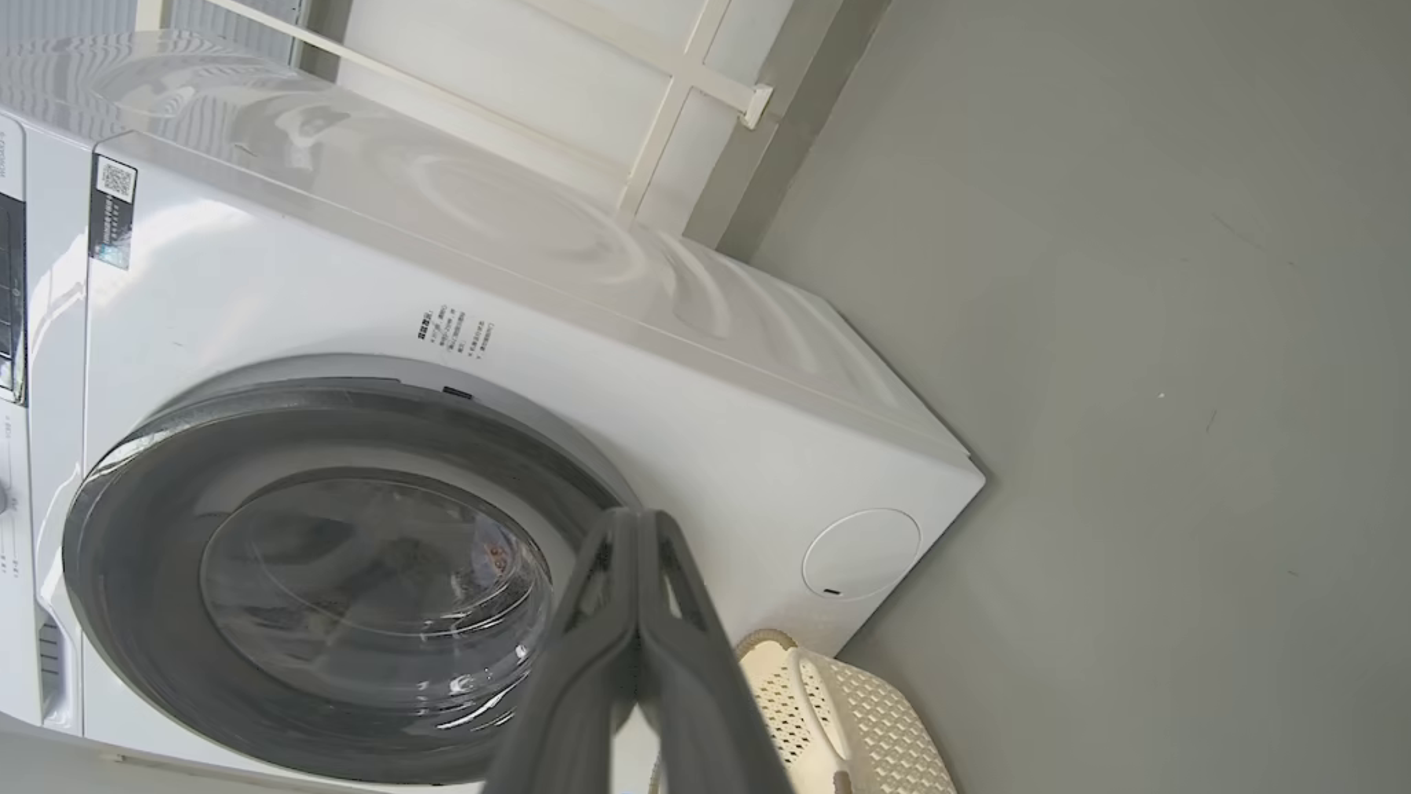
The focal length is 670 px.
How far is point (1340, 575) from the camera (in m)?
0.33
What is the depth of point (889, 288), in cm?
79.3
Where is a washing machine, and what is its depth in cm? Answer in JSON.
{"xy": [314, 359], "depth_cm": 43.5}
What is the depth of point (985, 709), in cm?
50.6
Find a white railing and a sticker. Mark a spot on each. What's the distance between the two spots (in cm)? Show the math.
White railing: at (589, 18), depth ≈ 102.1 cm
Sticker: at (117, 176), depth ≈ 37.7 cm
Offset across the image ≈ 53.5 cm
Depth offset = 102.1 − 37.7 = 64.4 cm
Distance = √(offset across the image² + depth offset²) = √(53.5² + 64.4²) = 83.7 cm
